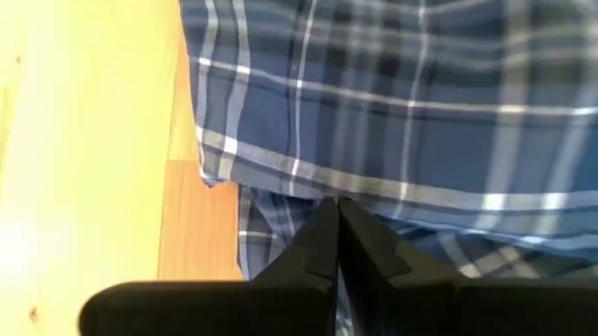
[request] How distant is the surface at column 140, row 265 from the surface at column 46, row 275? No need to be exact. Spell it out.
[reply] Five centimetres
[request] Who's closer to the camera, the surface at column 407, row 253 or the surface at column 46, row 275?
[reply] The surface at column 407, row 253
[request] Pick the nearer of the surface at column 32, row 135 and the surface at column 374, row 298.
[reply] The surface at column 374, row 298
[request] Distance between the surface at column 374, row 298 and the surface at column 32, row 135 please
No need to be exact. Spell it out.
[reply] Twenty-one centimetres
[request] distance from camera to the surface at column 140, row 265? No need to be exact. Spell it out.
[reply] Seventeen centimetres
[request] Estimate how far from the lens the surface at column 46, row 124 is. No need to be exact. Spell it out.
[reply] Eighteen centimetres
